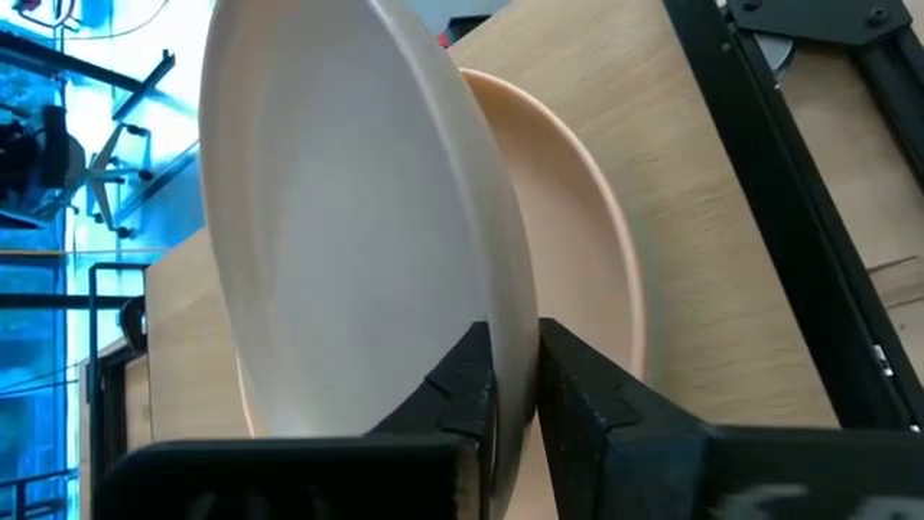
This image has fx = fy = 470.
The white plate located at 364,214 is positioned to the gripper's left.
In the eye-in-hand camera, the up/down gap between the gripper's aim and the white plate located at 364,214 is 1.6 cm up.
